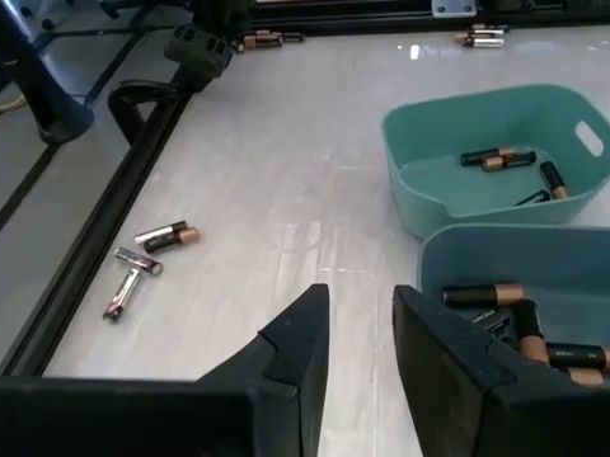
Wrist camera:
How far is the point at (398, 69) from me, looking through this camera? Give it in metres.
approximately 0.465m
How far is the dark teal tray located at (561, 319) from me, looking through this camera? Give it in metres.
approximately 0.260m
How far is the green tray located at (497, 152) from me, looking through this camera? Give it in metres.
approximately 0.345m
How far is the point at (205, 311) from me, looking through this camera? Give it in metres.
approximately 0.302m
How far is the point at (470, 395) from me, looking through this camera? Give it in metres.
approximately 0.060m
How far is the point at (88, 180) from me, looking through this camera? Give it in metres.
approximately 1.722m
